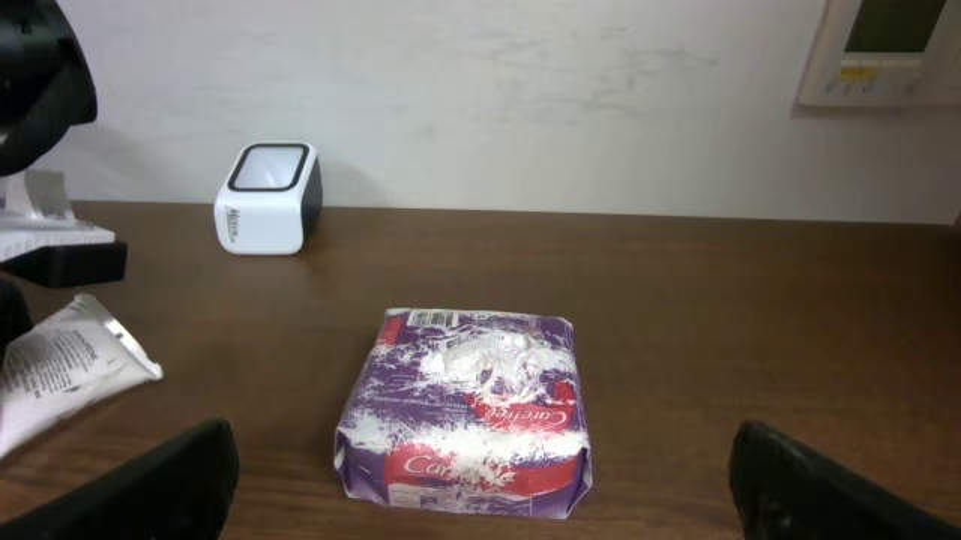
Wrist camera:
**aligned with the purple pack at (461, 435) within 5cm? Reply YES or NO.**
NO

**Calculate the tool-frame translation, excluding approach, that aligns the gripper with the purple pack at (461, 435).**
left 0.8cm and down 10.5cm

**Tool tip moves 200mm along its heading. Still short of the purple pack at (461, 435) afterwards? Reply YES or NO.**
NO

